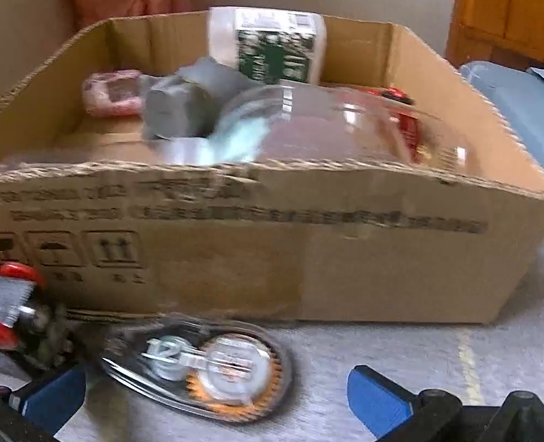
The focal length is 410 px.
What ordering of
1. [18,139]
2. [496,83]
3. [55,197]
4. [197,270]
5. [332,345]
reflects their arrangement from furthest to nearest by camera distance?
[496,83] → [18,139] → [332,345] → [197,270] → [55,197]

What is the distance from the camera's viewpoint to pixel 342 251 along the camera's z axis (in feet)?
0.445

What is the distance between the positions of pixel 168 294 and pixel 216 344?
0.088ft

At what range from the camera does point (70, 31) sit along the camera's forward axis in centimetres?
74.5

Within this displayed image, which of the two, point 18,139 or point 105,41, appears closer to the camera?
point 18,139

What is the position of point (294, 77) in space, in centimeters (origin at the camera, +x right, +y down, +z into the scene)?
(1.9, -11.1, 29.9)

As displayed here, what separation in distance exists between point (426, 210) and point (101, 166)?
0.101 metres

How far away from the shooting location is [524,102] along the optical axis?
2.330 feet

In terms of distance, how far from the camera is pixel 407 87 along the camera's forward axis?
29.4 centimetres

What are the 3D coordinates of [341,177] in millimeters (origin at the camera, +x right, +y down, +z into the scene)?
(20, -13, 116)

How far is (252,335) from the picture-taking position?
156 mm

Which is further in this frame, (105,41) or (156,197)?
(105,41)

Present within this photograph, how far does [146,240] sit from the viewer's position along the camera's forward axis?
0.433 feet

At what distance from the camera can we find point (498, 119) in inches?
6.55

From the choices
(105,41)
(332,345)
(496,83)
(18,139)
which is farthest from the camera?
(496,83)

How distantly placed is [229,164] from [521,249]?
0.366ft

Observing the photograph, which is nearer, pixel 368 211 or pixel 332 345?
pixel 368 211

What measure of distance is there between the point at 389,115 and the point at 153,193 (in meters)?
0.107

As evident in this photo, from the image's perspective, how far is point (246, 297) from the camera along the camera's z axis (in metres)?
0.152

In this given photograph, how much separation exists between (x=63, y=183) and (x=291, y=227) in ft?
0.240

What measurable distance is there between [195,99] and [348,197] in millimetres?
120

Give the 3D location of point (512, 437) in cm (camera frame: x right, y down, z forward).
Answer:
(5.9, 4.7, 7.3)

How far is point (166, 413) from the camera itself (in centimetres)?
13.7
